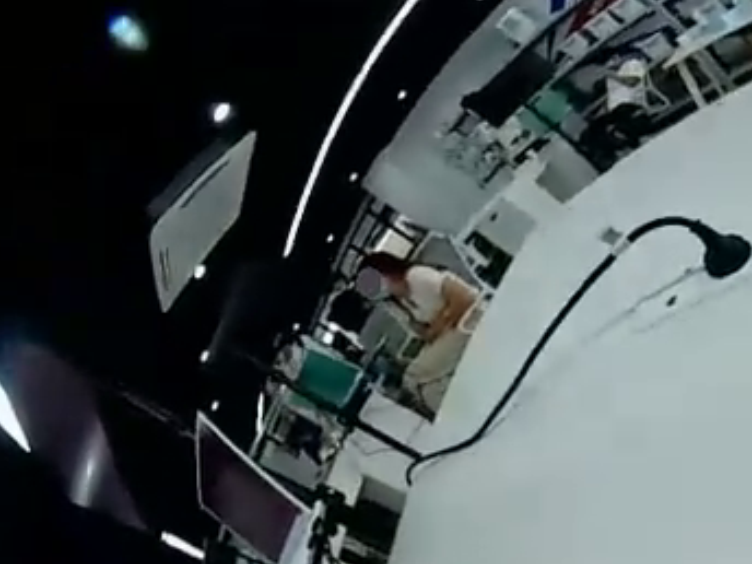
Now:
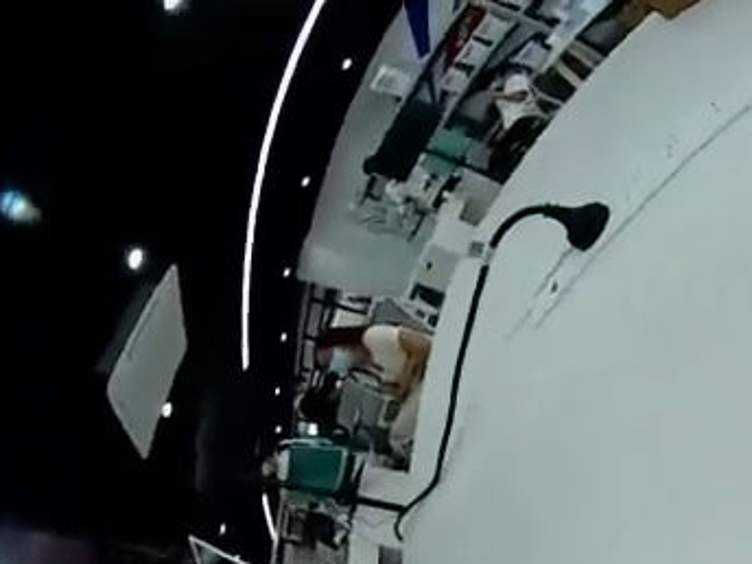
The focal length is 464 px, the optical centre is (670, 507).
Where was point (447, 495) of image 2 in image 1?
[478, 459]
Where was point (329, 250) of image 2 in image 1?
[400, 169]
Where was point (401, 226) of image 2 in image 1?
[476, 168]
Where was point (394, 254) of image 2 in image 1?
[462, 194]
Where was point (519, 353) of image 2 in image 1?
[610, 350]
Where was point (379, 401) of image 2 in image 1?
[404, 334]
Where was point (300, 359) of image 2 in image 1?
[339, 264]
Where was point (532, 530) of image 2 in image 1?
[594, 533]
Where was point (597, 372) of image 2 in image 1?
[711, 408]
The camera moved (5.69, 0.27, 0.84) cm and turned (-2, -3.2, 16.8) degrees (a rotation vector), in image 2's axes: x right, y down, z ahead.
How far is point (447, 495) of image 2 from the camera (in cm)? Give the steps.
In image 1: (478, 459)
Lens distortion: too large to triangulate
Depth ≈ 44.0 cm
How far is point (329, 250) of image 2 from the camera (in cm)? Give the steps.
In image 1: (400, 169)
Lens distortion: too large to triangulate
Depth ≈ 418.4 cm
